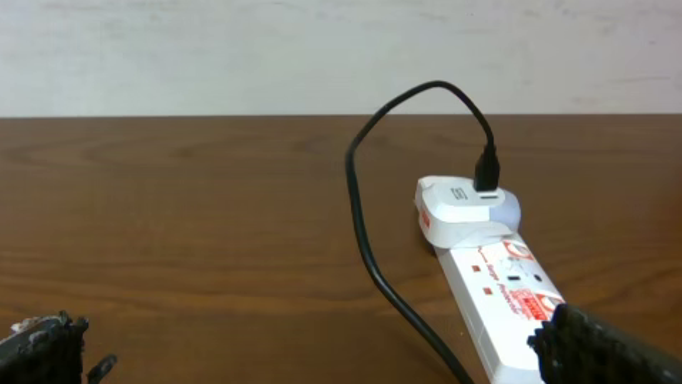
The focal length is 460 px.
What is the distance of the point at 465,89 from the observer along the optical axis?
625 mm

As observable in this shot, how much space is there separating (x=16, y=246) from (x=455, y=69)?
1.725ft

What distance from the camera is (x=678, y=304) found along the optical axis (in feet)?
1.16

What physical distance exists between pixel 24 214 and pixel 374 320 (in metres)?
0.33

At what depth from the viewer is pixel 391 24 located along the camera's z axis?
0.57 m

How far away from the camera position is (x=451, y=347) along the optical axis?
1.004ft

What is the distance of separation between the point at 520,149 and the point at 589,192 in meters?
0.10

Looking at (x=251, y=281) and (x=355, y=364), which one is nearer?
(x=355, y=364)

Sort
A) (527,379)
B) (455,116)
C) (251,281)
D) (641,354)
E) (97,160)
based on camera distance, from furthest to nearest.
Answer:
1. (455,116)
2. (97,160)
3. (251,281)
4. (527,379)
5. (641,354)

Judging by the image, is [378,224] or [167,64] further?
[167,64]

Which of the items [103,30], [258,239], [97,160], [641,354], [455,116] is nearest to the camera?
[641,354]

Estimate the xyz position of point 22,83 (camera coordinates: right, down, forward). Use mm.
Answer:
(-409, -139, 556)

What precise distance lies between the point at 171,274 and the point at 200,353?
82 millimetres

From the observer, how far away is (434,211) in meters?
0.34

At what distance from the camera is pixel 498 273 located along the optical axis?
33.1 centimetres

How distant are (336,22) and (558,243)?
0.35 metres

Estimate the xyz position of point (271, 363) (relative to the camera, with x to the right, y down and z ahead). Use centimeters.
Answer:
(-4.3, 10.6, 28.6)

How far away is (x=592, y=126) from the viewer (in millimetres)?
622

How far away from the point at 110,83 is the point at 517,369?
54.8 cm

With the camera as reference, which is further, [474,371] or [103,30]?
[103,30]

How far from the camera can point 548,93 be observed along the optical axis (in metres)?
0.64

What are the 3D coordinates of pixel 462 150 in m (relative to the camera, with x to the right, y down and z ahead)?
(0.139, -0.048, 0.546)

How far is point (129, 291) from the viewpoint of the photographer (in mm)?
329
